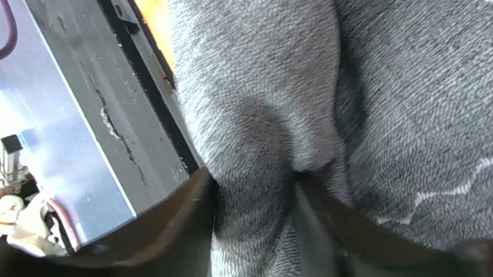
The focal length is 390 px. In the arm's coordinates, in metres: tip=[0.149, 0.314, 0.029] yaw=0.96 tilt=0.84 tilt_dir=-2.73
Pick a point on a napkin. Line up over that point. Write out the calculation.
Napkin: pixel (259, 194)
Going straight down, the gripper lands at: (291, 154)
Offset right in the picture ~ 0.019 m, after correcting for the viewing angle (in raw pixels, the point is left of the landing spot)
Offset up in the picture ~ 0.010 m, after correcting for the viewing angle (in raw pixels, the point is below the landing spot)
Picture right, in the arm's axes = (cos(yaw), sin(yaw)) = (cos(0.96), sin(0.96)) = (0.574, 0.819)
Picture up, in the arm's axes = (-sin(yaw), cos(yaw)) = (-0.819, 0.574)
Move = offset right * picture right + offset up * picture up = 0.019 * (0.574, 0.819) + 0.010 * (-0.819, 0.574) = (0.003, 0.021) m
Goal = tip + move = (0.149, 0.314) + (0.003, 0.021) = (0.152, 0.335) m
Distance to move = sqrt(0.003**2 + 0.021**2) = 0.021 m
Lined up already (within 0.02 m)? 0.021 >= 0.02, so no
